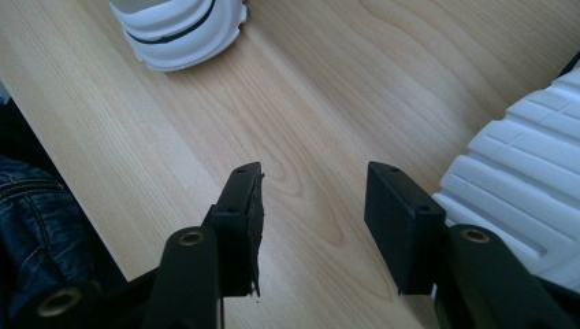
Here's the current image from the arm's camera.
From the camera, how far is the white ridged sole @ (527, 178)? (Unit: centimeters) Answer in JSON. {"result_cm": 11.0}
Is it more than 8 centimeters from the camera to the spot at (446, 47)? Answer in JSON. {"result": true}
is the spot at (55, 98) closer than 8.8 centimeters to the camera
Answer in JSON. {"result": false}
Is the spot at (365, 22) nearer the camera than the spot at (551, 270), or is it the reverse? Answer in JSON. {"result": "spot at (551, 270)"}
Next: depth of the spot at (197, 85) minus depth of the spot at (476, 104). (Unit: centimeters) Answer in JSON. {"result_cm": 2.6}
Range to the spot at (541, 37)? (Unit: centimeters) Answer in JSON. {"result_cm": 17.4}
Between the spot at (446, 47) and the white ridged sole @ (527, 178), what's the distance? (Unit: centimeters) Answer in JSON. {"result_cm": 10.5}
